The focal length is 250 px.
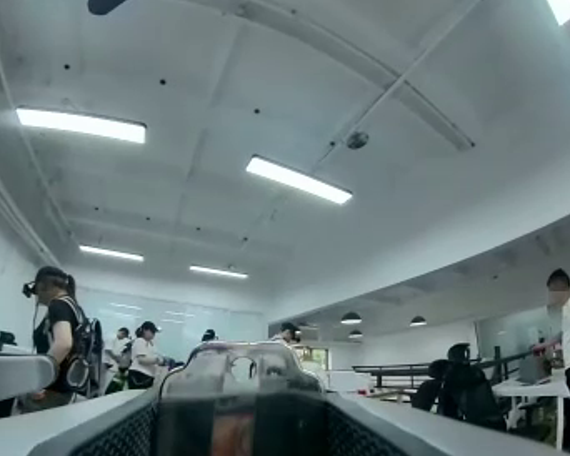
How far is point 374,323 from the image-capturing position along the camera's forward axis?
260.07 inches

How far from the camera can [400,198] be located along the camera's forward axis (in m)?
3.619

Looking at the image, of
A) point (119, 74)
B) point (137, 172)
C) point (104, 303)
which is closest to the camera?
point (119, 74)

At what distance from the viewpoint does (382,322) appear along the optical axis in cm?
652.2

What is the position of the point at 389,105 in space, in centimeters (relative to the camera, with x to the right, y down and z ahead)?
(113.8, -132.5, 260.6)

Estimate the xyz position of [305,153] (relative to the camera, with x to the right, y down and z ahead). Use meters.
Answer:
(0.285, -0.980, 3.339)

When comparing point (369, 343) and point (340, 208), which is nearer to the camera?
point (340, 208)

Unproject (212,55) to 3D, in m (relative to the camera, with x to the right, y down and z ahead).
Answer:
(-0.617, -1.650, 2.114)

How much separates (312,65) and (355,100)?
618 mm

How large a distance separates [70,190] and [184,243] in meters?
2.529

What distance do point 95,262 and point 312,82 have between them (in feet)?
17.478

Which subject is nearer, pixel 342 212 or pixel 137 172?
pixel 137 172

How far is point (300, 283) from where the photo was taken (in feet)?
17.478

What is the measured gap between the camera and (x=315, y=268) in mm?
4997

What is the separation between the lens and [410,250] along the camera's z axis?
129.45 inches

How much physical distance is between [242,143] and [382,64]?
1.805 meters

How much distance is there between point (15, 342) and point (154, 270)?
10.598ft

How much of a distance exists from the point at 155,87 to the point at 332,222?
361.1cm

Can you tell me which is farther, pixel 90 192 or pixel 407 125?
pixel 90 192

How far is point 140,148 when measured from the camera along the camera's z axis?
9.806 ft

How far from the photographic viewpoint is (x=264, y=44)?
2068mm

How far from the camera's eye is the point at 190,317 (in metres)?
5.143

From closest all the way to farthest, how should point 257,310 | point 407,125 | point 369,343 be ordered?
point 407,125 → point 257,310 → point 369,343
